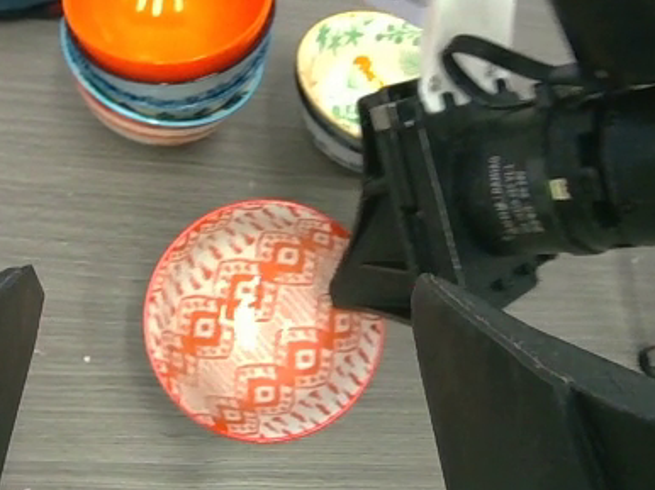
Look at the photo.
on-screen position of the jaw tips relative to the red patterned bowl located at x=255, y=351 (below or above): above
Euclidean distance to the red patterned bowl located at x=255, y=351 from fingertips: 206 millimetres
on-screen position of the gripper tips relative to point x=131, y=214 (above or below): below
